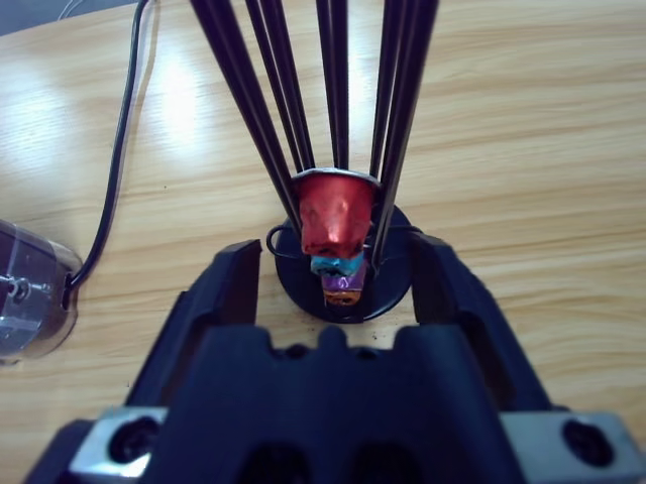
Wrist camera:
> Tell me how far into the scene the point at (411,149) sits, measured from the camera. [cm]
Close to 26.5 cm.
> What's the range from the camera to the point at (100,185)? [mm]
That's 272 mm.
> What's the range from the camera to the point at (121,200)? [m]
0.266 m from the camera.
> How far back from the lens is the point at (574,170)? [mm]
I'd estimate 249 mm.
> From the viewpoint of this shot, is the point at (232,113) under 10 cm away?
No
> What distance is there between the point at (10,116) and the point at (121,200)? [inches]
Roughly 7.8 in in a straight line.
